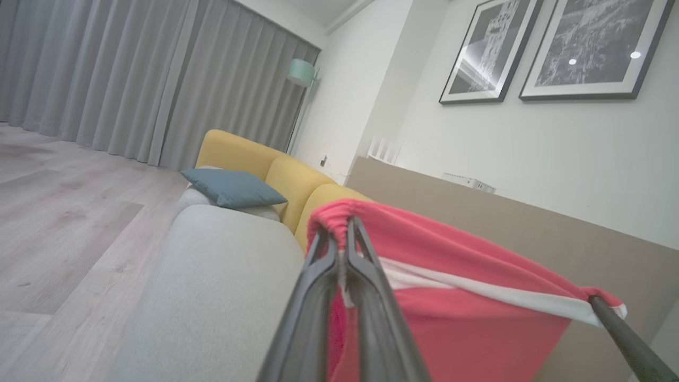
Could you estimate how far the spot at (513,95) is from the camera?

Relative to the camera, the spot at (513,95) sits at a depth of 1.22 m.

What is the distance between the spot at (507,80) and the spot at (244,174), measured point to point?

The 3D distance between the spot at (507,80) and the spot at (244,174) comes to 1.61 m.

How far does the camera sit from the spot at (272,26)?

The distance between the camera and the spot at (272,26) comes out to 3.19 m.

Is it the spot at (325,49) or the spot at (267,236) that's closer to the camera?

From the camera's viewpoint, the closer of the spot at (325,49) and the spot at (267,236) is the spot at (267,236).

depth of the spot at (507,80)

The camera depth at the spot at (507,80) is 1.24 m.

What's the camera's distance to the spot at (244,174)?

Seen from the camera, the spot at (244,174) lies at a depth of 1.75 m.

